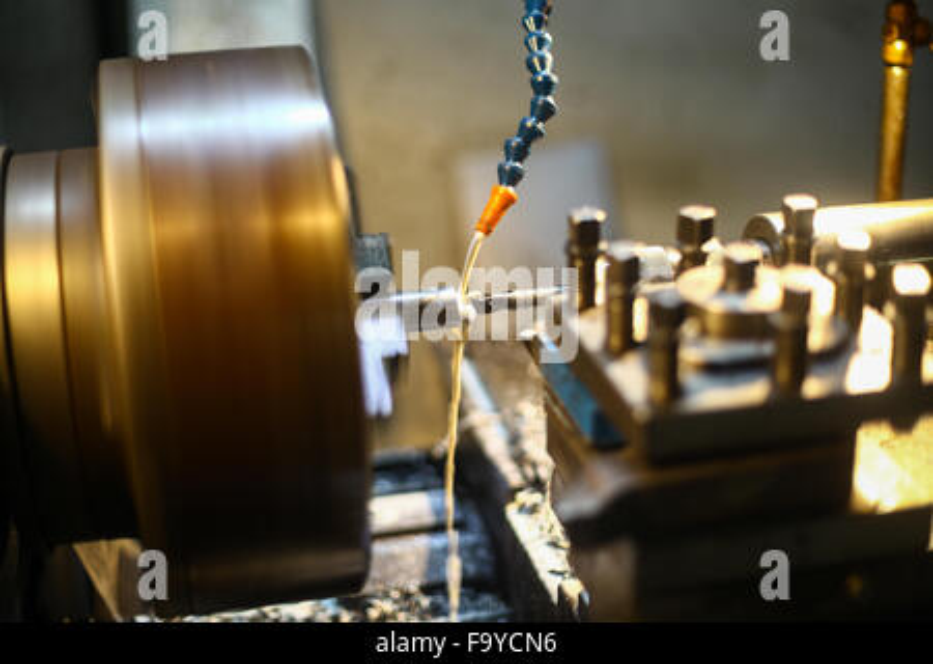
1. How far from the camera would you say the metal bolt located at x=664, y=345 is (meters)? Just the number.
0.656
2. Tell me the distance between the camera and the metal workpiece located at x=235, y=326. (Unit: meters) Just the number.
0.681
3. For this image, determine the depth of the surface at x=121, y=291. (Unit: meters) Just the number.
0.679
4. How far off is the surface at x=166, y=119 from whoever took this picture (meters)? Just the number.
0.716
5. The surface at x=212, y=486 — depth (meters)? Just the number.
0.700
6. Where along the depth axis is the surface at x=266, y=322, counting from the camera (meters)? Just the number.
0.681
